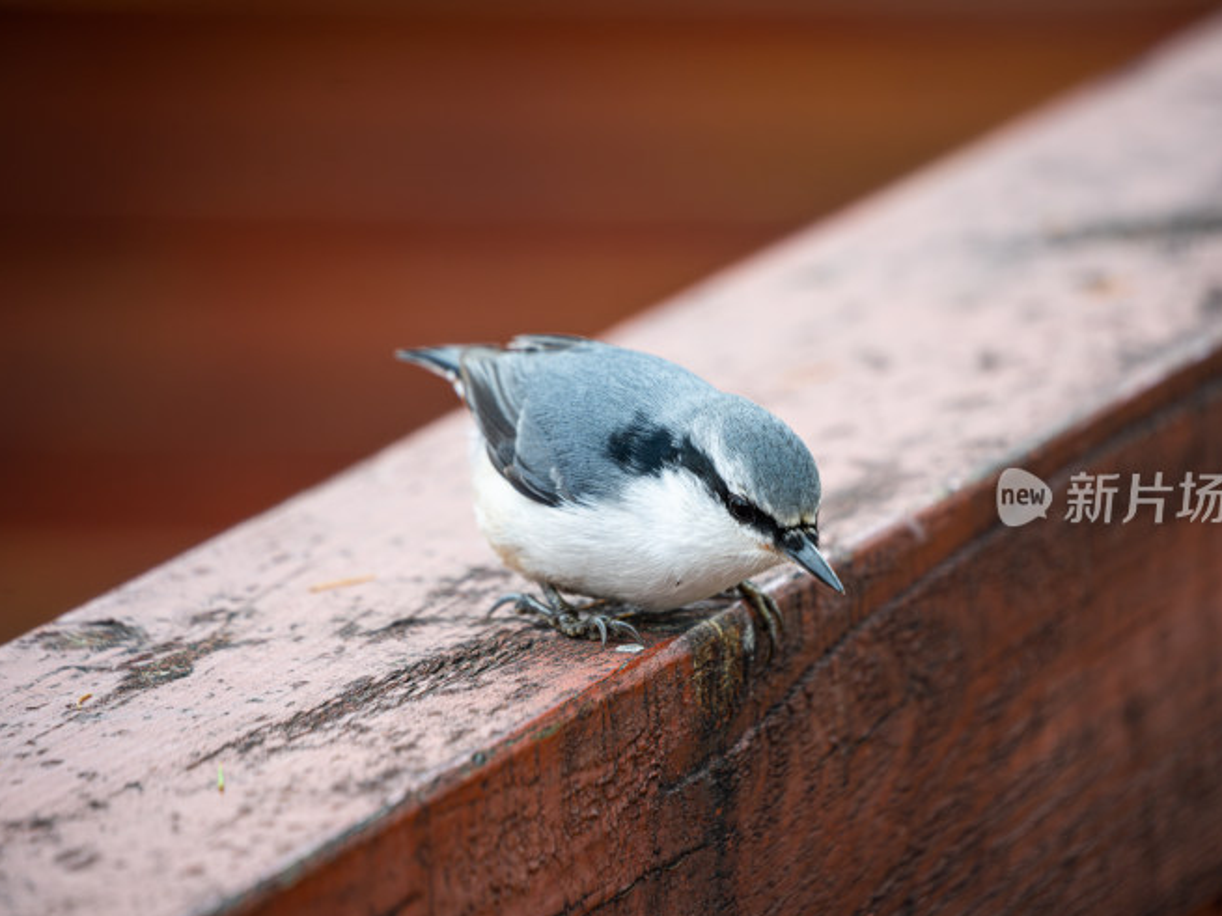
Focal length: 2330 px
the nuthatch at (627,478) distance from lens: 0.55 meters
